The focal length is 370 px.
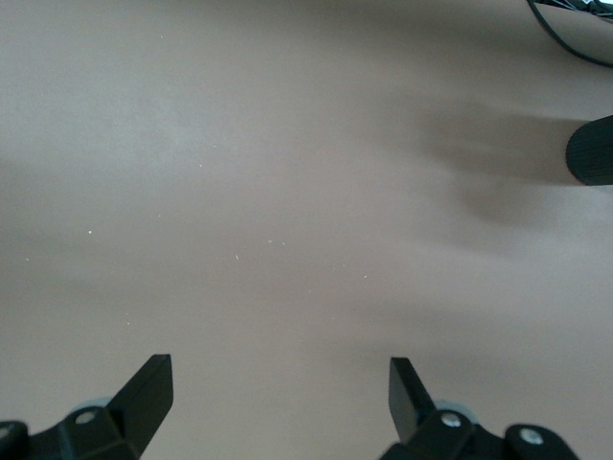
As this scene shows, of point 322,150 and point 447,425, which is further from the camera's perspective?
point 322,150

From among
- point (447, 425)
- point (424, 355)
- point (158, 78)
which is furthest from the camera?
point (424, 355)

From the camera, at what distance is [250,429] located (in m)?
0.572

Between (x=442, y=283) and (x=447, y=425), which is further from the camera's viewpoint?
(x=442, y=283)

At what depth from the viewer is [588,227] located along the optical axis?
0.556 metres

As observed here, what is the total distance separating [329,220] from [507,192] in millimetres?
268

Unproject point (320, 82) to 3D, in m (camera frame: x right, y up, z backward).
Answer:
(0.017, 0.215, -0.534)

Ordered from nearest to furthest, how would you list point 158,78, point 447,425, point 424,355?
1. point 447,425
2. point 158,78
3. point 424,355

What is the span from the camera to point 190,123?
1.758ft

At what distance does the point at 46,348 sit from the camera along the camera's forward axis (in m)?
0.557

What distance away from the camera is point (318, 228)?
0.550m

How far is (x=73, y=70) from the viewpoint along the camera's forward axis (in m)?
0.528

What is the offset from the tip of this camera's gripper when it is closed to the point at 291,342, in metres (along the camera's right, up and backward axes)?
(-0.015, -0.109, -0.398)

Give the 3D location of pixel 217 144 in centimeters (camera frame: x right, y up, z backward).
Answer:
(-13.2, 12.7, -53.9)

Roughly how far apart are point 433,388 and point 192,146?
0.516m

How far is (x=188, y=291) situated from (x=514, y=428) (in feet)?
1.683

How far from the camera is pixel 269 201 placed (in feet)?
1.791

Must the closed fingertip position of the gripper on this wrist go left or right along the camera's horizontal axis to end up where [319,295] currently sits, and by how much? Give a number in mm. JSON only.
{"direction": "right", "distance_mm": 27}

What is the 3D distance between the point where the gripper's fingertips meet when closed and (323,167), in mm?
411

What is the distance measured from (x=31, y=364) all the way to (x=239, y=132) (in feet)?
1.553

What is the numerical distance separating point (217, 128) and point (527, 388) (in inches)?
24.27

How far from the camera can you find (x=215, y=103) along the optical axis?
1.753ft

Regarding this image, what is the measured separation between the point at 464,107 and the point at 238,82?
0.331 m

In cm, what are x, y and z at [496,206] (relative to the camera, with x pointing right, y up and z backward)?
(28.0, 3.7, -55.1)

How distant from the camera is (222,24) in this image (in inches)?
20.74

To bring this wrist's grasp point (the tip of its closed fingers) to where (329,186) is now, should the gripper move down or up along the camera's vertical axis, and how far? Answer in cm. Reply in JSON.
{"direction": "up", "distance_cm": 12.6}
